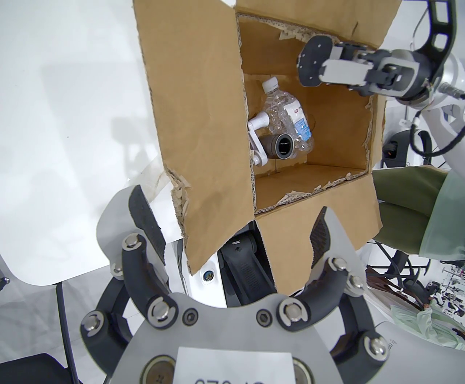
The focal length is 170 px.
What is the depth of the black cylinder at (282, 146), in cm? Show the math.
Real size ≈ 5.6 cm
Edges: (264, 148), (293, 145)
Size in pixels = √((293 - 264)² + (148 - 145)²) = 29 px
Distance from the camera = focal length × real size / size in pixels = 170 × 5.6 / 29 = 32.8 cm
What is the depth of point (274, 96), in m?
0.356
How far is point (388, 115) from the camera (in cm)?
166.9
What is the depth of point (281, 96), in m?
0.358
